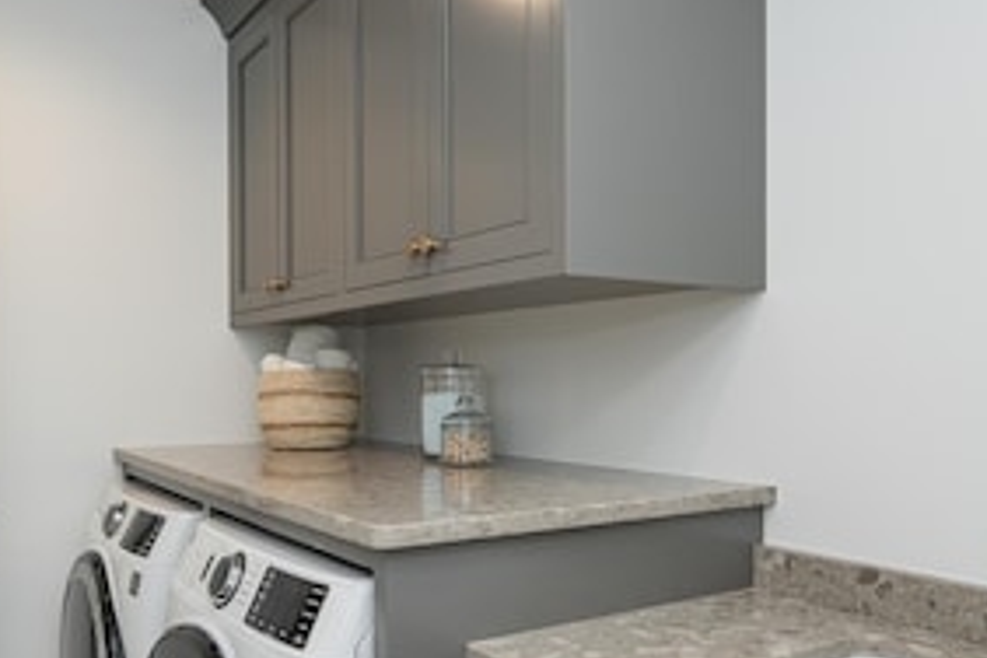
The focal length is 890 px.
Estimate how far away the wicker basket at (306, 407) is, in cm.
228.3
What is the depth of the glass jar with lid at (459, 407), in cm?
213.7
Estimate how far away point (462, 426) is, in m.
1.975
